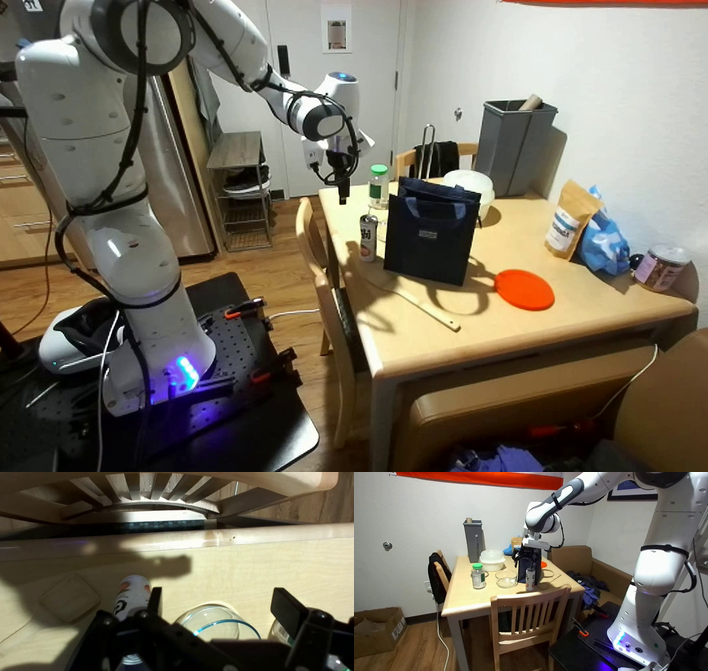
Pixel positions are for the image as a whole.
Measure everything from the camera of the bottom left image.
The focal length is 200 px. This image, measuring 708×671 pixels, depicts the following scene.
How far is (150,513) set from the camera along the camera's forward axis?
2.147ft

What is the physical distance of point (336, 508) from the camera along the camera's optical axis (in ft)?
4.279

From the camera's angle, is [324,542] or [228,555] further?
[324,542]

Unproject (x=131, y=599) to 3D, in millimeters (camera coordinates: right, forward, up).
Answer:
(-61, 261, -36)

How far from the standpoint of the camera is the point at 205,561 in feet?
1.193

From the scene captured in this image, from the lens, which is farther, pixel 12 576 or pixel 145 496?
pixel 145 496

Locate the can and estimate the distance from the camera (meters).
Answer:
(134, 593), 0.275 meters

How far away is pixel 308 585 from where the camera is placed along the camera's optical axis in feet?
1.397

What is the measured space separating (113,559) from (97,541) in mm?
38

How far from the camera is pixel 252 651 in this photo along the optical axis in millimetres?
89

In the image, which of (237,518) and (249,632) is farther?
(237,518)

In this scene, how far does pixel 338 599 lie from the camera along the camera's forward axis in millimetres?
454

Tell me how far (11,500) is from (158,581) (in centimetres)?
25.5

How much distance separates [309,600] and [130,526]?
52.1 centimetres

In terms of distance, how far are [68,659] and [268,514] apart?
1.234 m

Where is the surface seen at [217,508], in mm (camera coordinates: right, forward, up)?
(107, 554, 174)

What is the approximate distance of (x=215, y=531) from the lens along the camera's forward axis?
1.161ft

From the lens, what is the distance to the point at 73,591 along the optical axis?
1.077ft
